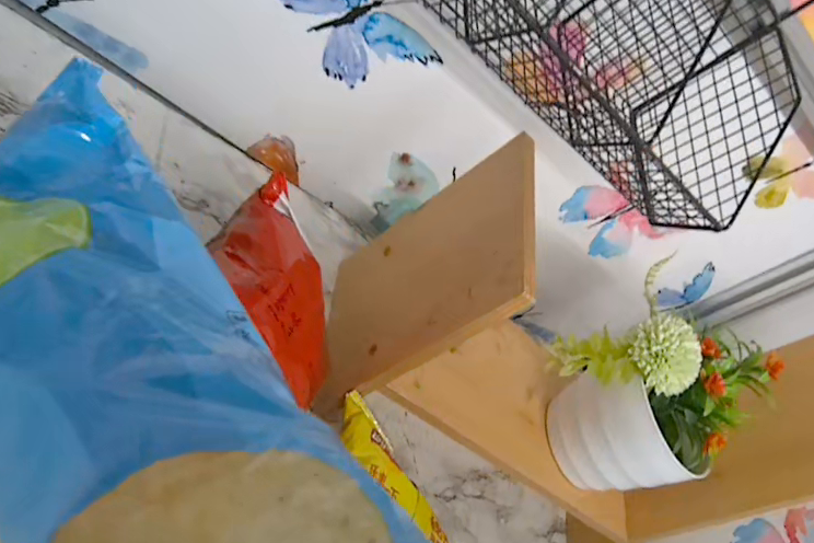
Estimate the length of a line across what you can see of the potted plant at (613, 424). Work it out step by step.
Physical span ≈ 17.8 cm
Endpoints: (567, 477), (698, 331)
Apparent span = √((698 - 567)² + (477 - 331)²) = 196 px
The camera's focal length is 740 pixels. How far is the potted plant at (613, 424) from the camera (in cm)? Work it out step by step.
Depth = focal length × physical span / apparent span = 740 × 17.8 / 196 = 67.2 cm
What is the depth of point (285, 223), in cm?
49.1
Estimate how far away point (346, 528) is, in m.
0.11
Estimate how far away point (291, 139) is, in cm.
65.9
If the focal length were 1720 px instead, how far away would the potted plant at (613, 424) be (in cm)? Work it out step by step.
Depth = focal length × physical span / apparent span = 1720 × 17.8 / 196 = 156.2 cm
